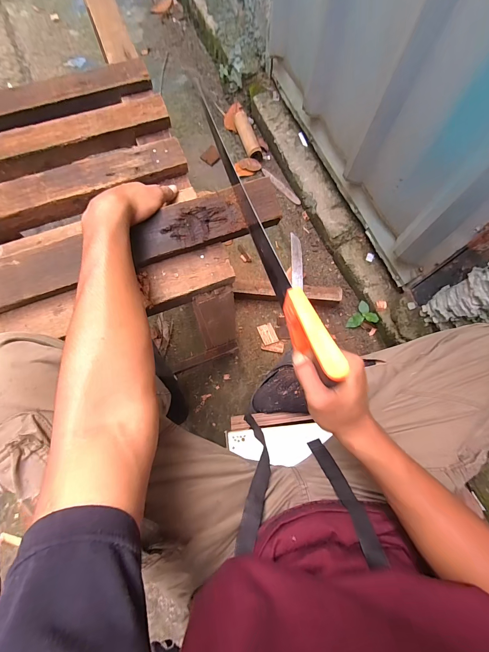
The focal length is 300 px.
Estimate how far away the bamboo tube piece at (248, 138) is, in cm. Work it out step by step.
Opposite edges: (238, 109), (260, 161)
Physical span ≈ 19.5 cm
Apparent span = √((260 - 238)² + (161 - 109)²) = 56 px
Depth = focal length · physical span / apparent span = 300 · 19.5 / 56 = 104.5 cm
